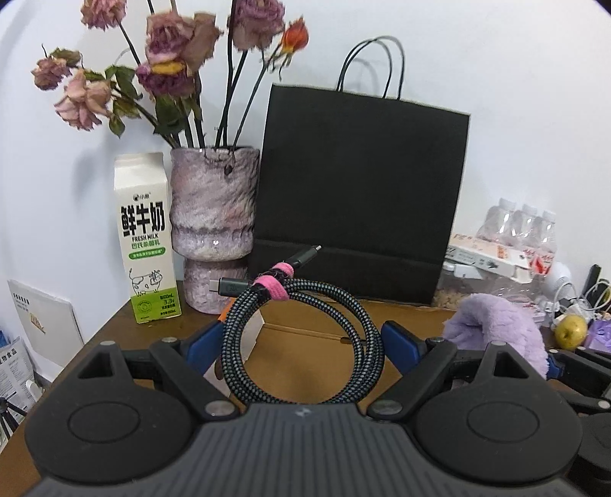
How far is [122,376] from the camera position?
2.54 inches

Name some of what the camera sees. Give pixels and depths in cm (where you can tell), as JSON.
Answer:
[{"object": "white milk carton", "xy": [147, 237], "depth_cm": 32.8}, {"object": "coiled black braided cable", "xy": [306, 337]}, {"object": "black paper bag", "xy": [359, 199], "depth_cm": 33.7}]

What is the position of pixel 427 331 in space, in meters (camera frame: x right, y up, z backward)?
(0.170, -0.105, -0.356)

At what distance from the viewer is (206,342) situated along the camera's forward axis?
0.12 metres

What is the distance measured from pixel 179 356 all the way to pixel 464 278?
0.40 meters

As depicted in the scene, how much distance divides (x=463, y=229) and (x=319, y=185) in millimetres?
291

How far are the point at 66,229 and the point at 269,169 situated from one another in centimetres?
55.7

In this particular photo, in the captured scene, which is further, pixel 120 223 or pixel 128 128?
pixel 128 128

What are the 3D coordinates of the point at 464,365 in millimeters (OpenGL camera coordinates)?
(56, -39, -82)

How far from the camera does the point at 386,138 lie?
0.31m

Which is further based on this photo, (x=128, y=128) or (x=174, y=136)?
(x=128, y=128)

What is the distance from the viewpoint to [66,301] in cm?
58.4

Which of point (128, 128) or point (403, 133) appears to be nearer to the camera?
point (403, 133)

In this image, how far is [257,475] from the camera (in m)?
0.04

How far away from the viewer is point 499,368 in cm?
7.8

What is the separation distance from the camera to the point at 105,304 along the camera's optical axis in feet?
1.86

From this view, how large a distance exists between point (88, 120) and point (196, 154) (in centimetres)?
14.2

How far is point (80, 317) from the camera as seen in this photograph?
1.968ft
